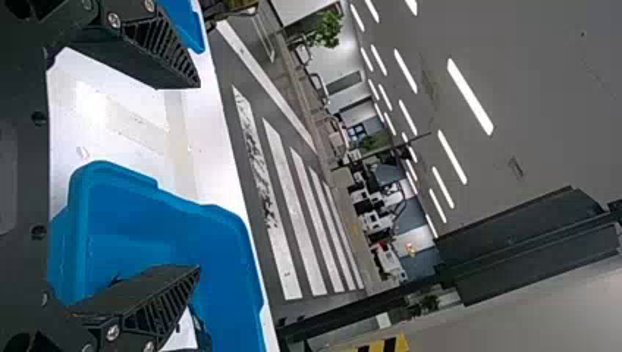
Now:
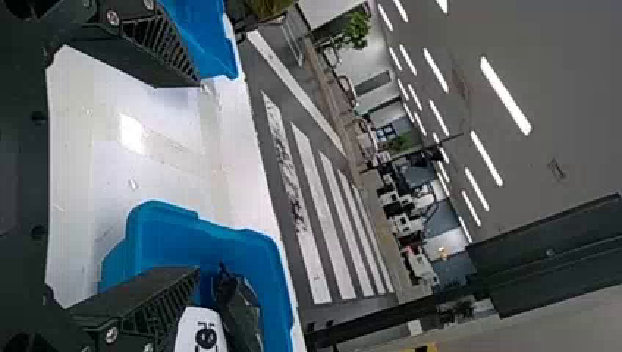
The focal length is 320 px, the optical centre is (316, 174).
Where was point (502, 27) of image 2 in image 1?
[468, 30]
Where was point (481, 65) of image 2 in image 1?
[448, 66]
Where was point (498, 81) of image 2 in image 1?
[463, 82]
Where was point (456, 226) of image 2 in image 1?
[424, 223]
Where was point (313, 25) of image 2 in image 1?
[285, 22]
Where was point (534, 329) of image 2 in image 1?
[496, 317]
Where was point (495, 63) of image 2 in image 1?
[460, 64]
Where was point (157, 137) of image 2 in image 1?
[115, 105]
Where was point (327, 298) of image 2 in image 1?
[298, 294]
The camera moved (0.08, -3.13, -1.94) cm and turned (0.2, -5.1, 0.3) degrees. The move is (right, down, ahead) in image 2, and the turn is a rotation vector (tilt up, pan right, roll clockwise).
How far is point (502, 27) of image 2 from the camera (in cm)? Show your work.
Same point in image 1: (468, 30)
Lens distortion: small
Without the rotation = (468, 30) rotated by (-0.2, 5.1, -0.3) degrees = (503, 24)
Shift in y = 24 - 27 = -3 px, too small to triangulate
Depth: about 370.2 cm
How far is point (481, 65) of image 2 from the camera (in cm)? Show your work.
Same point in image 1: (448, 66)
Lens distortion: small
Without the rotation = (448, 66) rotated by (-0.2, 5.1, -0.3) degrees = (482, 62)
Shift in y = 62 - 65 = -3 px, too small to triangulate
Depth: about 460.7 cm
